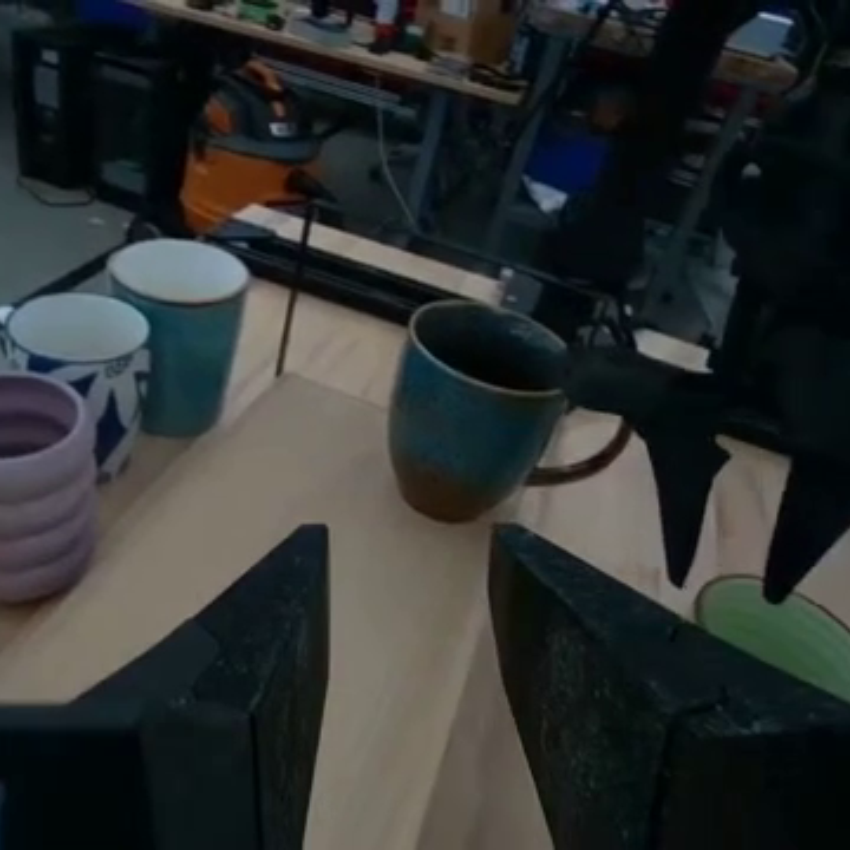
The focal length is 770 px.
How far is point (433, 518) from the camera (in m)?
0.47
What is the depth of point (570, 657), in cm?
7.7
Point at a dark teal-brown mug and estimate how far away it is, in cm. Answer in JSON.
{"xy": [471, 407], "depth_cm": 41.3}
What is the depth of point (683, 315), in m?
2.75
